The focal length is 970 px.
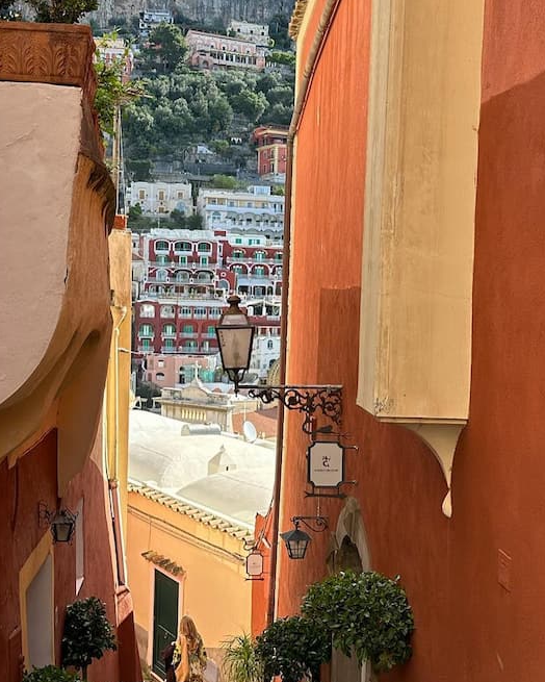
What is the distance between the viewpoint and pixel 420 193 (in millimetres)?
3991

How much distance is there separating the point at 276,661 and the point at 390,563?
2.03 metres

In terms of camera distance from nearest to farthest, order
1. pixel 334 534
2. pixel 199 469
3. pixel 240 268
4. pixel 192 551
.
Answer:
pixel 334 534, pixel 192 551, pixel 199 469, pixel 240 268

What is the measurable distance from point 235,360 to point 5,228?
10.3 feet

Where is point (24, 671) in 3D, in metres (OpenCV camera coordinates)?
(-1.53, 2.03, 5.96)

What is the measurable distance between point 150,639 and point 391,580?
1378cm

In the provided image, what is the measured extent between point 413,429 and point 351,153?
371 cm

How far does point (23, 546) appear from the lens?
6202 mm

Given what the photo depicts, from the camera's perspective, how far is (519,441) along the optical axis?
133 inches

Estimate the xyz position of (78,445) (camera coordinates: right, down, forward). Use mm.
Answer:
(-1569, 842, 7819)

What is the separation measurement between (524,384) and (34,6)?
2652 mm

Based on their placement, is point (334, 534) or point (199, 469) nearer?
point (334, 534)

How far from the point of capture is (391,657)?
194 inches

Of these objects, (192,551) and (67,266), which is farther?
(192,551)

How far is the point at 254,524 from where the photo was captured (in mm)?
16080

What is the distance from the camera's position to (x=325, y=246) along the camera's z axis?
8954mm

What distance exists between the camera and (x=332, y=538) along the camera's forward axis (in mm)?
7836

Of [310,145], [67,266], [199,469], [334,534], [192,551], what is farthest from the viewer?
[199,469]

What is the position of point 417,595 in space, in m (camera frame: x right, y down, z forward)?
(0.72, 1.27, 4.86)

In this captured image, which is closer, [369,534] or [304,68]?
[369,534]

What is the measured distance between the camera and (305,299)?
34.8 ft

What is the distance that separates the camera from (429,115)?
399 centimetres

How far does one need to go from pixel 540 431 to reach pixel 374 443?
2.93 meters
